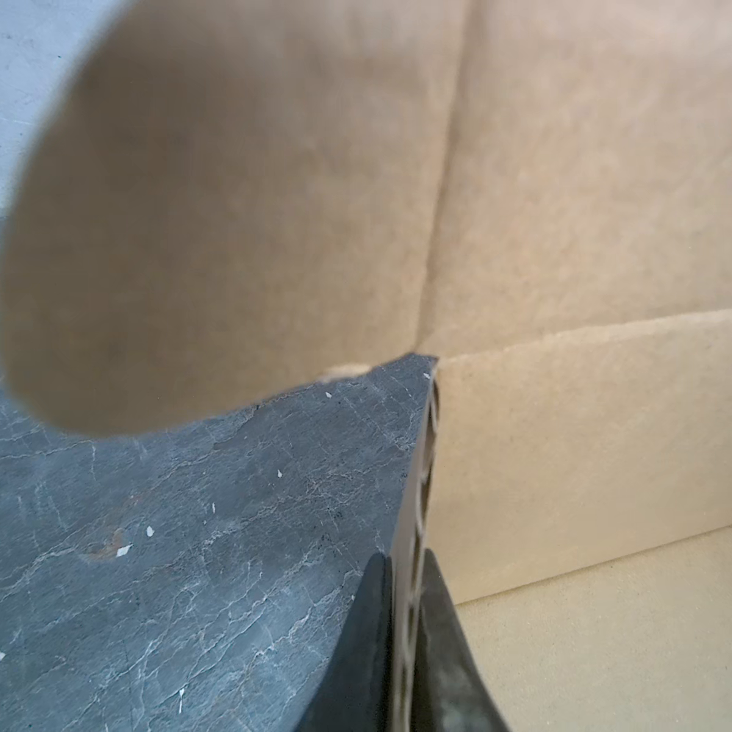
Query: Swinging the camera right or left would put the box at pixel [655, 207] farther from the centre of view. Which is it?
(A) right
(B) left
Result: B
Query: Would a gripper nudging the marble at pixel [53, 581] straight to the image's closest side edge push it left or right?
(A) left
(B) right
Result: A
